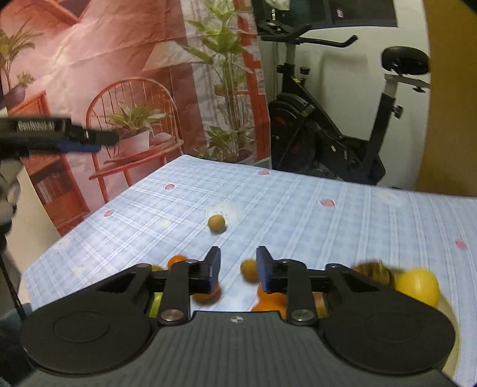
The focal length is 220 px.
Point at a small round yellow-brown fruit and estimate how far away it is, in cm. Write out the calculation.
Location: (216, 223)
Endpoints: (216, 214), (216, 233)
Size in the image = 233 - 214 = 19 px
True size ~ 3.0 cm
Distance from the camera = focal length * true size / size in the image = 220 * 3.0 / 19 = 34.7 cm
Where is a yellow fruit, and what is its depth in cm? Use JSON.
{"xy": [418, 282], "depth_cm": 15.0}
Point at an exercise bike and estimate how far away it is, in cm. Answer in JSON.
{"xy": [305, 136], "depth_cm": 114.7}
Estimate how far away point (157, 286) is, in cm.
8.0
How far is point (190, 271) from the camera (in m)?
0.089
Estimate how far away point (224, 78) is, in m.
0.979
